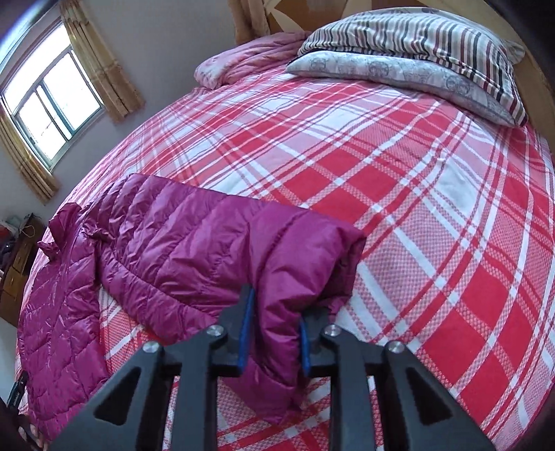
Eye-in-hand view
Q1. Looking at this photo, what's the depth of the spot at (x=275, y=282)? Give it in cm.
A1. 9.7 centimeters

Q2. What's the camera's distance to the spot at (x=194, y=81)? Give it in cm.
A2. 153.0 centimeters

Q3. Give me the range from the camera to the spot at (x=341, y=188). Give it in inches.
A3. 6.3 inches

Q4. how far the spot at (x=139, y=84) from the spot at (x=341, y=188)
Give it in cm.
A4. 218.4 centimeters

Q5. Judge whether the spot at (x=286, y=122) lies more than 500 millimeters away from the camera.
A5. no

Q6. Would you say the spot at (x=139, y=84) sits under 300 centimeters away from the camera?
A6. yes

